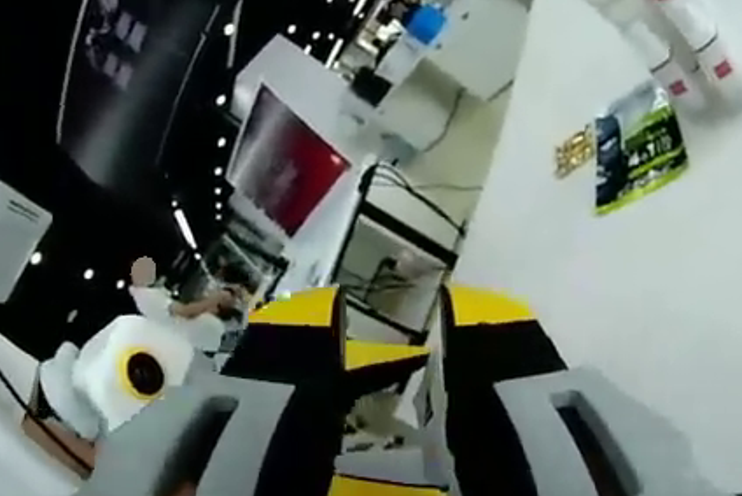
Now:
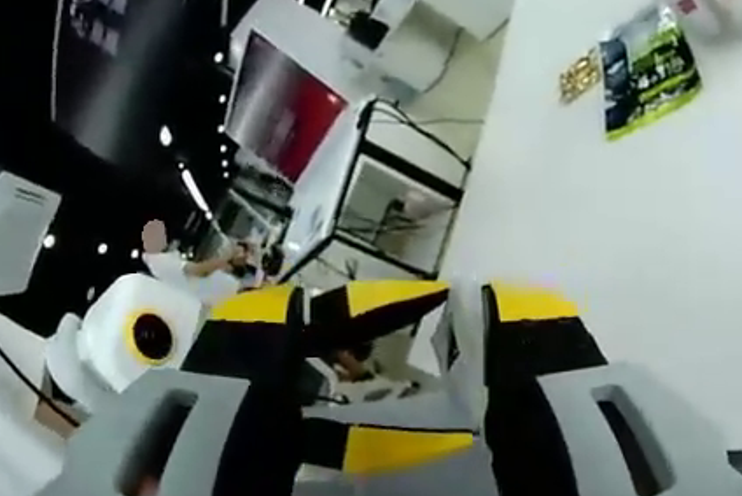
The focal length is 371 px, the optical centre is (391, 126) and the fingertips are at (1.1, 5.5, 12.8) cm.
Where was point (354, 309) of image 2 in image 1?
[348, 363]
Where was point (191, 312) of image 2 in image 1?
[184, 356]
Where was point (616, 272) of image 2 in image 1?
[597, 339]
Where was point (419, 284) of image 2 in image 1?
[408, 347]
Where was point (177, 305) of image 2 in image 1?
[171, 348]
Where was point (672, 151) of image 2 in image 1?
[656, 226]
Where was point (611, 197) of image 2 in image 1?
[596, 269]
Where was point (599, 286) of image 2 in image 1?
[580, 351]
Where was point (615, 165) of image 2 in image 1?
[601, 239]
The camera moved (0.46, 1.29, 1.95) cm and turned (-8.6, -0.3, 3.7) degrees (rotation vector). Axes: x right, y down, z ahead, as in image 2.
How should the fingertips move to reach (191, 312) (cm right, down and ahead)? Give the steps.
Match in image 1: (184, 356)
Lens distortion: too large to triangulate
Depth: about 14.3 cm
Right of the camera: about -9.6 cm
Down from the camera: about 9.0 cm
Offset = (right, down, depth) - fingertips = (-9.6, 9.0, 14.3) - (1.1, 5.5, 12.8) = (-10.7, 3.5, 1.5) cm
Between the fingers? no
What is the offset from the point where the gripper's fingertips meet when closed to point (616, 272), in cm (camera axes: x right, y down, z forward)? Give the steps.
Match in image 1: (597, 339)
Lens distortion: too large to triangulate
Depth: about 23.3 cm
Right of the camera: about 17.5 cm
Down from the camera: about 11.3 cm
Offset = (right, down, depth) - fingertips = (17.5, 11.3, 23.3) - (1.1, 5.5, 12.8) = (16.4, 5.8, 10.5) cm
Between the fingers? no
